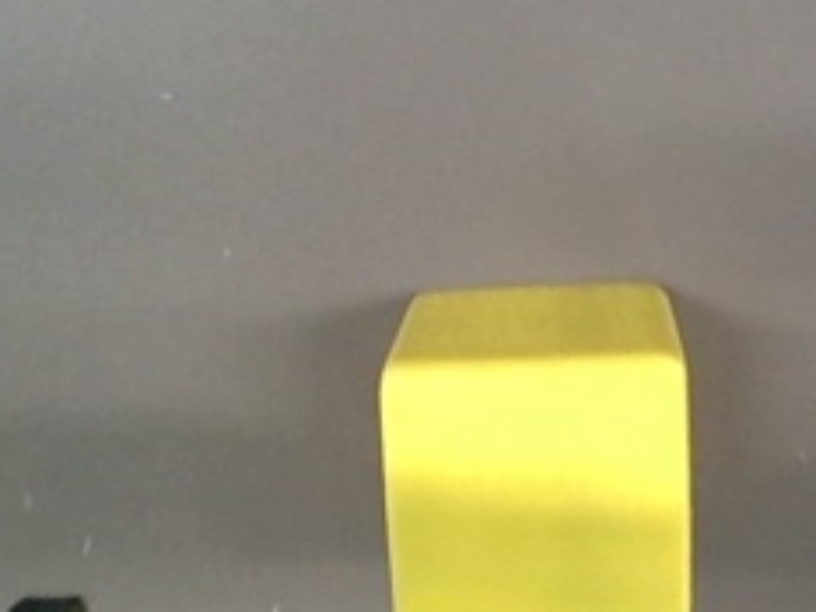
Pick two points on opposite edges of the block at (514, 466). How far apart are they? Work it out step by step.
Actual size ≈ 4.9 cm
Edges: (383, 470), (692, 462)
Apparent size = √((692 - 383)² + (470 - 462)²) = 309 px
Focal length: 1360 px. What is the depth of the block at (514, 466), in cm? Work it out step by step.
Distance = focal length × actual size / apparent size = 1360 × 4.9 / 309 = 21.6 cm
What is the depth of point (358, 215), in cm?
26.0
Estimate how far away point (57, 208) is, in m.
0.259
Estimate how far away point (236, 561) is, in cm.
27.2
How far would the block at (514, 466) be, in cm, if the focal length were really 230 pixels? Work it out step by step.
Distance = focal length × actual size / apparent size = 230 × 4.9 / 309 = 3.6 cm
